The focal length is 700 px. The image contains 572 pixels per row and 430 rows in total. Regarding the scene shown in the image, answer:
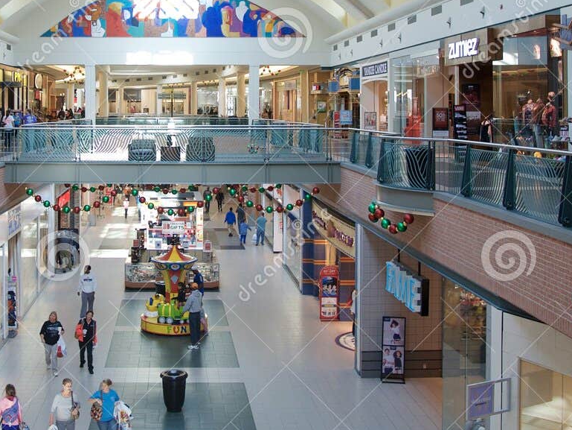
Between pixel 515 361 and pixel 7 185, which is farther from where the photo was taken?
pixel 7 185

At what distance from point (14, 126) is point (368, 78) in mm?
13574

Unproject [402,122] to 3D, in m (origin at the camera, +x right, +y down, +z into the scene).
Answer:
(3.62, -2.97, 23.15)

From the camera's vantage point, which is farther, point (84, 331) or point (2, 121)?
point (2, 121)

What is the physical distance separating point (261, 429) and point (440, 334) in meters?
4.77

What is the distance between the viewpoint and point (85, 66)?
2847 cm

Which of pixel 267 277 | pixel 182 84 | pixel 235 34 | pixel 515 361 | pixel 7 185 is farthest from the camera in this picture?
pixel 182 84

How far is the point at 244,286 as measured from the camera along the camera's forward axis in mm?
22438

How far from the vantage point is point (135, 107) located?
65298 millimetres

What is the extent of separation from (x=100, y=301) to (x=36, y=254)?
2.55 meters

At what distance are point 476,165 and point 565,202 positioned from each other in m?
2.34

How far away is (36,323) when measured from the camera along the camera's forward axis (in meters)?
17.7

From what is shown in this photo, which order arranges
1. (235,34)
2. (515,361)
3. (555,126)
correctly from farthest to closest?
(235,34)
(555,126)
(515,361)

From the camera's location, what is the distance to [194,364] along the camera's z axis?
15.0 m

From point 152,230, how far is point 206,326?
526 centimetres

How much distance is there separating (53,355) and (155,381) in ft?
7.13

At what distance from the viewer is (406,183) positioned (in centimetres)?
1115

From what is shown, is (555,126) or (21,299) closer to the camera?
(555,126)

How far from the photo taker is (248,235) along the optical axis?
102ft

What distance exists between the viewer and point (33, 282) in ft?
65.5

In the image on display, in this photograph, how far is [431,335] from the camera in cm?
1508

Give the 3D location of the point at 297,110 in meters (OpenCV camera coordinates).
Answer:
(0.51, -5.34, 36.18)

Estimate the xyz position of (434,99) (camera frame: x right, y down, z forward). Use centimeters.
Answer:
(415, -333, 2083)
